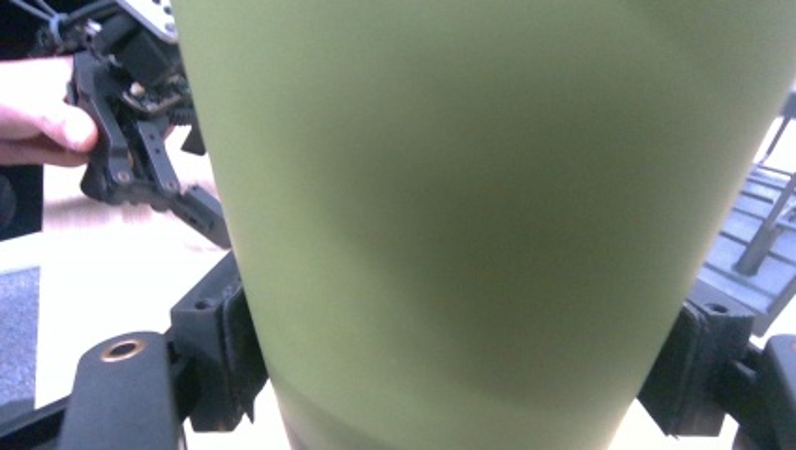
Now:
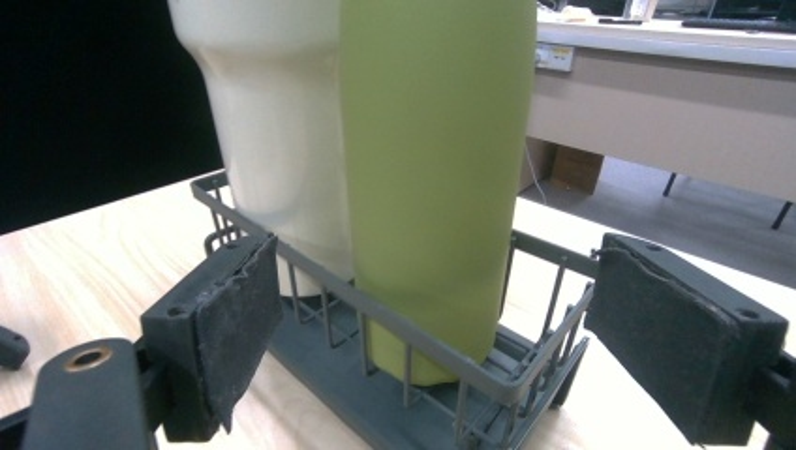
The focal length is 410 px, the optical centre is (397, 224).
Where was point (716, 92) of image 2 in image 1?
out of view
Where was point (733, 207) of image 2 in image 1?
out of view
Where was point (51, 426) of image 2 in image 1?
on the gripper
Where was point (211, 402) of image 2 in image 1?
on the gripper
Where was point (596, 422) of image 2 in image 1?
out of view
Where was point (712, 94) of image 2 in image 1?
out of view
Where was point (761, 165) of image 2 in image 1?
out of view
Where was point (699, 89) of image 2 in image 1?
out of view
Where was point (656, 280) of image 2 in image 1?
on the gripper
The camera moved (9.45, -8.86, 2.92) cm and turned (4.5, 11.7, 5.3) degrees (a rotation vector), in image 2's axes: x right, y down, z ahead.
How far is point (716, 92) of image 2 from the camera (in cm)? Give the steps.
Match in image 1: out of view, so can't triangulate
Depth by eye ≈ 128.7 cm
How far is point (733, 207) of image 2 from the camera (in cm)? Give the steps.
Match in image 1: out of view, so can't triangulate
Depth by eye ≈ 197.7 cm
